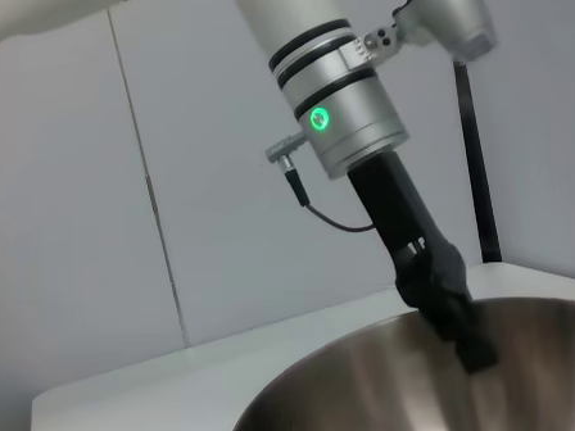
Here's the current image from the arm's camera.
the point at (26, 302) z-depth = 33 inches
camera range to the point at (265, 190) = 36 inches
the point at (75, 139) z-depth = 33 inches
the point at (91, 57) observed depth = 32 inches
the point at (68, 35) depth estimate = 32 inches
dist the point at (26, 302) to the point at (265, 190) = 12 inches
